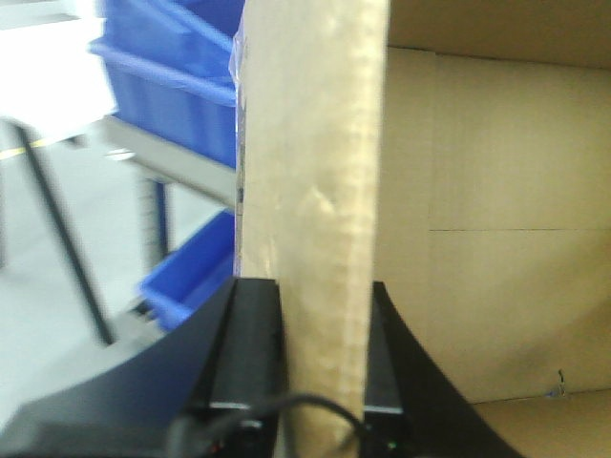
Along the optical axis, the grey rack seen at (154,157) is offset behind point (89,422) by 81.2 centimetres.
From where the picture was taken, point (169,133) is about 80.4 centimetres away.
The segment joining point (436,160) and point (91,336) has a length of 150.9 centimetres.
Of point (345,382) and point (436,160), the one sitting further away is point (436,160).
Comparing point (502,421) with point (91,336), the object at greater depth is point (91,336).
